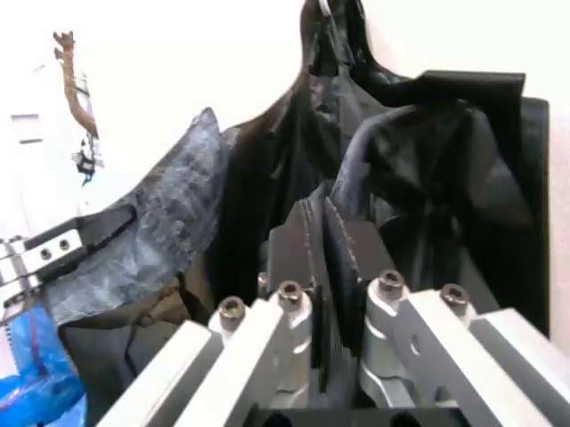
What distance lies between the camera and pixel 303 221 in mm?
124

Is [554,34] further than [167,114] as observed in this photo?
No

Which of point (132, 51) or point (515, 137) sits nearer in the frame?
point (515, 137)

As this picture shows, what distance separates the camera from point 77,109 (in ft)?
3.207

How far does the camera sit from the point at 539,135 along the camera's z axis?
19.1 cm

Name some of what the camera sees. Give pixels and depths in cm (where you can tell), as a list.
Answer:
- garbage bag [418,170]
- white wall [178,62]: 44.1 cm

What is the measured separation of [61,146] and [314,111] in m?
1.142

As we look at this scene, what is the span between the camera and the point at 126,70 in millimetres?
518

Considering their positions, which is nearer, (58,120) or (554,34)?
(554,34)

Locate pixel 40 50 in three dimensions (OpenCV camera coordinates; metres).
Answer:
(-0.820, -0.419, 0.979)

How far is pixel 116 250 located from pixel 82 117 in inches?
39.63

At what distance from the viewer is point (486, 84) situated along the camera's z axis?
0.602ft

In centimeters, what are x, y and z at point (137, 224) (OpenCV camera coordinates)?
(-9.9, 0.5, 19.8)

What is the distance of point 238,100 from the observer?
393 millimetres

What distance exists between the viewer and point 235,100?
395 mm

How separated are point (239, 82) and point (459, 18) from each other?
0.824ft

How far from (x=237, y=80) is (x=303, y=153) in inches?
6.67

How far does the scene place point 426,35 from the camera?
0.258m
